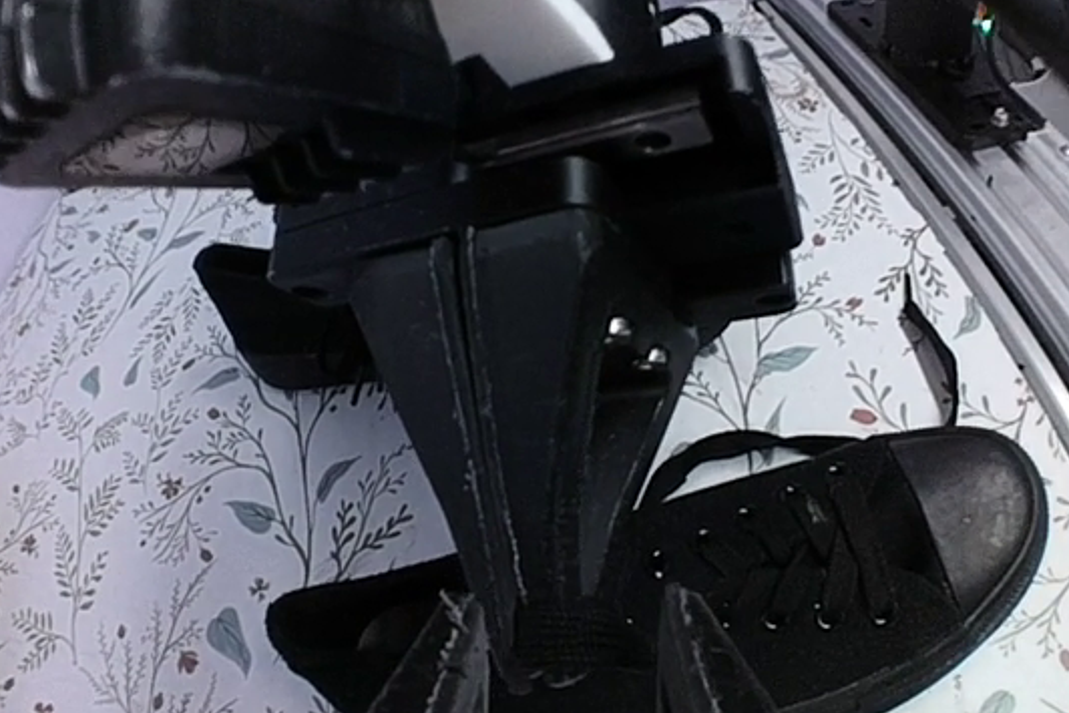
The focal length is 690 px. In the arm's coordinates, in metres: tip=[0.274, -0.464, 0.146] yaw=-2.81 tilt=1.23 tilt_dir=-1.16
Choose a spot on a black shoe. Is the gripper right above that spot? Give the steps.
Black shoe: at (861, 567)
Going straight down, the gripper lands at: (589, 641)
Gap right in the image ≈ 0.066 m
Gap up in the image ≈ 0.034 m
Image right, in the arm's axes = (cos(yaw), sin(yaw)) = (cos(-2.81), sin(-2.81)) = (-0.946, -0.326)
Image up, in the arm's axes = (-sin(yaw), cos(yaw)) = (0.326, -0.946)
Move = gap right · image right + gap up · image up = 0.066 · (-0.946, -0.326) + 0.034 · (0.326, -0.946) = (-0.051, -0.054) m
Goal = tip + move = (0.274, -0.464) + (-0.051, -0.054) = (0.223, -0.518) m
Distance to move = √((-0.051)² + (-0.054)²) = 0.074 m
Lined up (within 0.02 m)? 0.074 ≥ 0.02, so no
